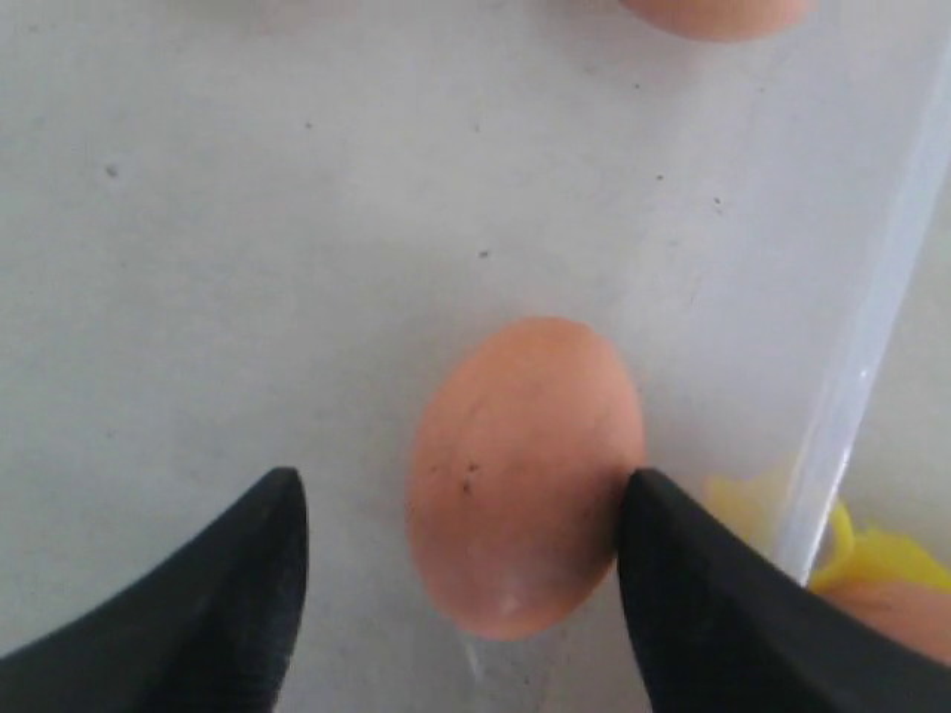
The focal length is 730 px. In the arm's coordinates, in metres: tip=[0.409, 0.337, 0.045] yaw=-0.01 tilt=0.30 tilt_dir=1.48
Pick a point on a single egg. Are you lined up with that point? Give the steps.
Single egg: pixel (522, 476)
Where the gripper would land: (470, 521)
Offset right in the image: about 0.008 m
Offset up in the image: about 0.008 m
Image right, in the arm's axes = (cos(yaw), sin(yaw)) = (cos(-0.01), sin(-0.01)) = (1.000, -0.010)
Image up, in the arm's axes = (-sin(yaw), cos(yaw)) = (0.010, 1.000)
Move = offset right * image right + offset up * image up = 0.008 * (1.000, -0.010) + 0.008 * (0.010, 1.000) = (0.008, 0.008) m
Target = tip + move = (0.409, 0.337) + (0.008, 0.008) = (0.417, 0.345) m
Length of the move = sqrt(0.008^2 + 0.008^2) = 0.011 m
Lined up (within 0.02 m)? 0.011 < 0.02, so yes
